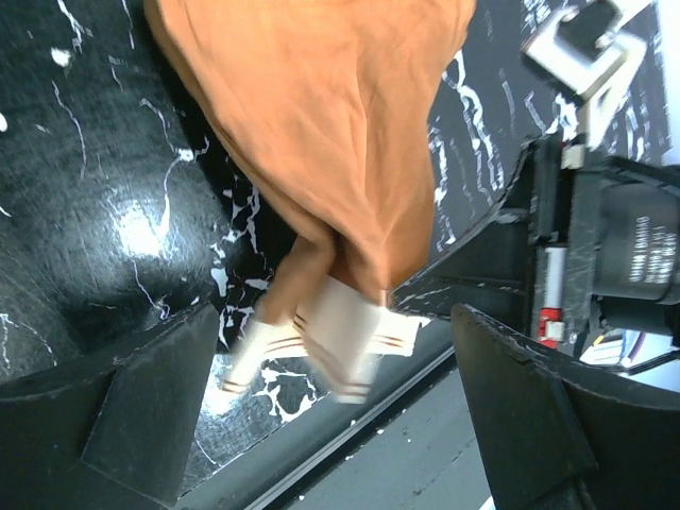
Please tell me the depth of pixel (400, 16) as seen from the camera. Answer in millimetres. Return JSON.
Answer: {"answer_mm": 227}
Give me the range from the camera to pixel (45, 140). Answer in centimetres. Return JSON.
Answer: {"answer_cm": 15.9}
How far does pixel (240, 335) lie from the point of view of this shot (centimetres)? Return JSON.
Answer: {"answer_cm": 20.9}
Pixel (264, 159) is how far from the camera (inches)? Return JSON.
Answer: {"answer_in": 7.3}
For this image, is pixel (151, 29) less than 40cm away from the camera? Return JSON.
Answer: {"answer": true}
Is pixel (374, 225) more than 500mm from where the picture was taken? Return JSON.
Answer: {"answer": false}
